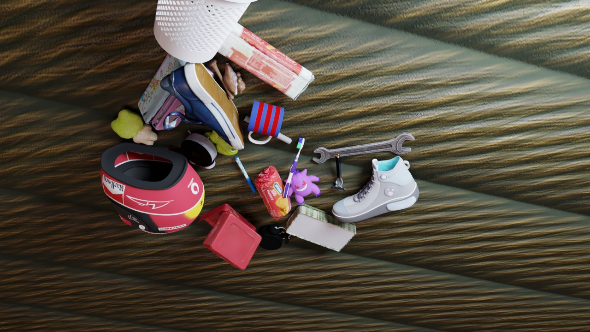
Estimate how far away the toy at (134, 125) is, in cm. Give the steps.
Edges: (117, 116), (153, 143)
Real span across the line of sight ≈ 11.9 cm
Span in the image = sqrt((153 - 117)^2 + (143 - 116)^2) = 45 px
Focal length ≈ 420 px
Distance = focal length * real span / span in the image = 420 * 11.9 / 45 = 111.1 cm
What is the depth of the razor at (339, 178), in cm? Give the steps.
Edges: (336, 154), (342, 190)
Real span across the line of sight ≈ 10.2 cm
Span in the image = sqrt((342 - 336)^2 + (190 - 154)^2) = 36 px
Distance = focal length * real span / span in the image = 420 * 10.2 / 36 = 119.0 cm
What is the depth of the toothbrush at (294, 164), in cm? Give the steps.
Edges: (302, 137), (284, 197)
Real span across the line of sight ≈ 17.2 cm
Span in the image = sqrt((302 - 284)^2 + (197 - 137)^2) = 63 px
Distance = focal length * real span / span in the image = 420 * 17.2 / 63 = 114.7 cm
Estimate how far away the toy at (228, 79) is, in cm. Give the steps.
Edges: (212, 59), (236, 95)
Real span across the line of sight ≈ 10.1 cm
Span in the image = sqrt((236 - 212)^2 + (95 - 59)^2) = 43 px
Distance = focal length * real span / span in the image = 420 * 10.1 / 43 = 98.7 cm
